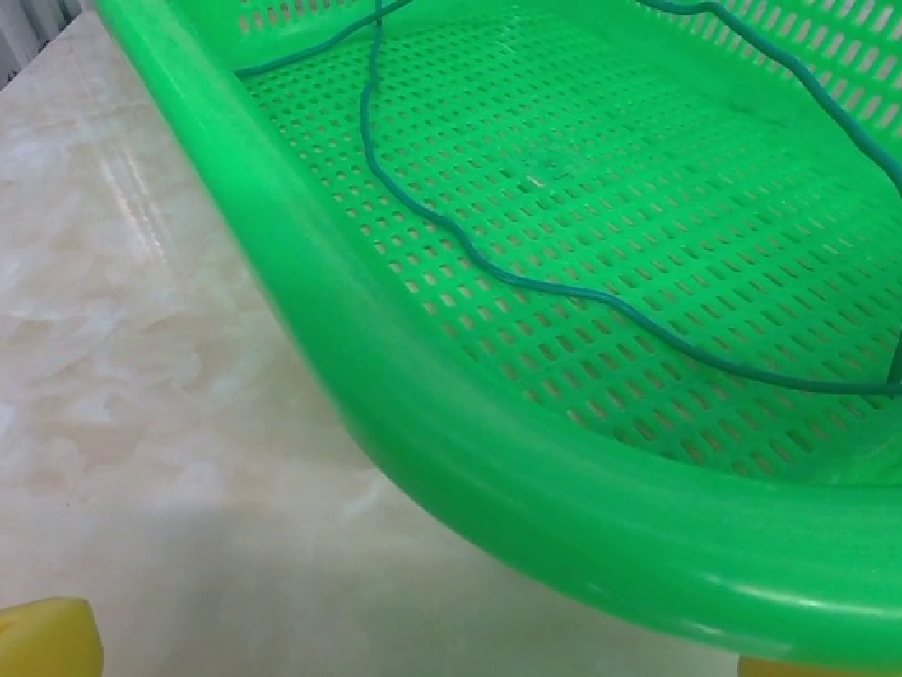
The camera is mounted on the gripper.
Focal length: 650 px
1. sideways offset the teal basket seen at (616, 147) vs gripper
8 cm to the right
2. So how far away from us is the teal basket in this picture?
approximately 26 cm
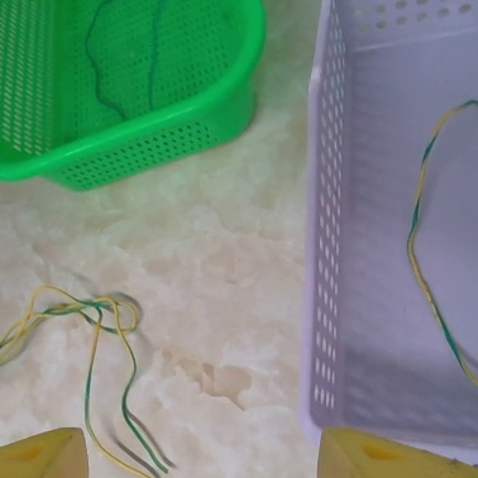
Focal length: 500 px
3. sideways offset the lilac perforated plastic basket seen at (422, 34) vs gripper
18 cm to the right
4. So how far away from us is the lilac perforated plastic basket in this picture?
approximately 39 cm
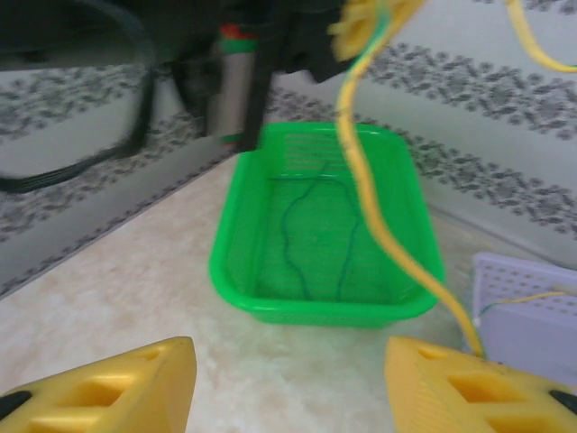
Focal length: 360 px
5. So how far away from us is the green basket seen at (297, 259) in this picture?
approximately 53 cm
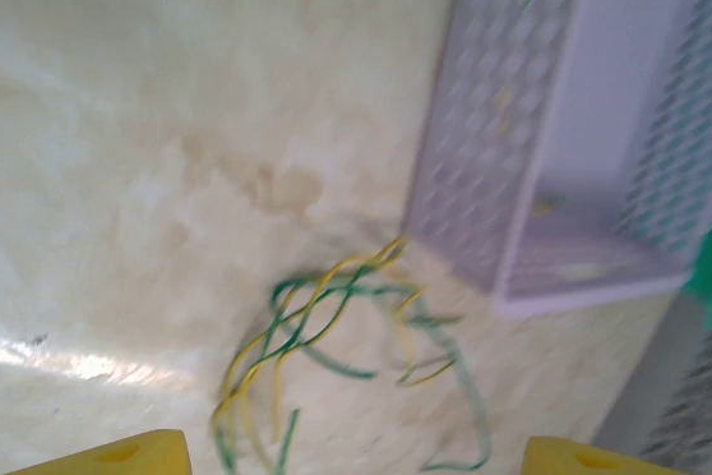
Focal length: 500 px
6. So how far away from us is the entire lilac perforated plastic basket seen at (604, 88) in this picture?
approximately 37 cm
